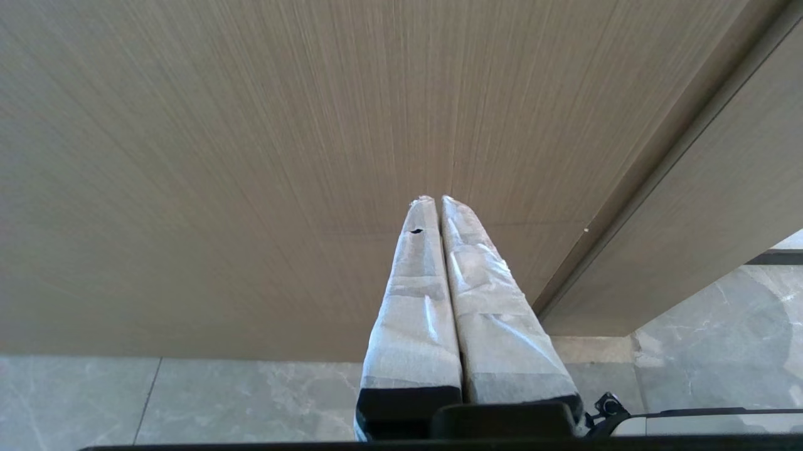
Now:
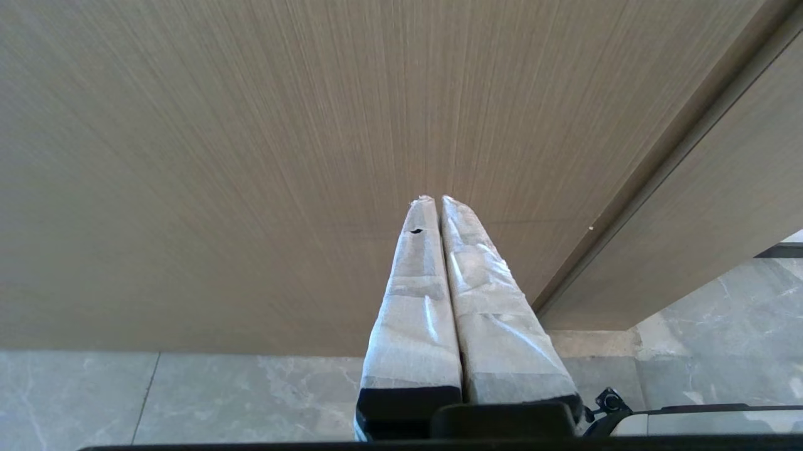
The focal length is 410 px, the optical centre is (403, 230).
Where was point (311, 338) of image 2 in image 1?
[312, 343]
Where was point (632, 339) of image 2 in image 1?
[631, 345]
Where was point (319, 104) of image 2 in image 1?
[323, 108]
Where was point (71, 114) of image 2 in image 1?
[86, 118]
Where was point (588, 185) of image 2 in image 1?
[582, 187]
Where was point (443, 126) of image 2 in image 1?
[442, 129]
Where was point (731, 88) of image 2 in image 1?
[718, 94]
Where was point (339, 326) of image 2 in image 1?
[340, 330]
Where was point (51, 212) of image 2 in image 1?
[62, 214]
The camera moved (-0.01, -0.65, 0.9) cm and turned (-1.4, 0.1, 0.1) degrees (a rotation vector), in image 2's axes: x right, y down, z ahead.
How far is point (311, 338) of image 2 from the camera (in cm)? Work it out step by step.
Match in image 1: (312, 343)
Lens distortion: small
Without the rotation = (312, 343) rotated by (1.4, -0.1, -0.1) degrees = (312, 332)
Disparity in y = 332 - 338 = -6 px, too small to triangulate
Depth: about 63.9 cm
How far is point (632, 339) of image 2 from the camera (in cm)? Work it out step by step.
Match in image 1: (631, 345)
Lens distortion: small
Without the rotation = (631, 345) rotated by (1.4, -0.1, -0.1) degrees = (629, 334)
Disparity in y = 334 - 339 = -5 px, too small to triangulate
Depth: about 75.4 cm
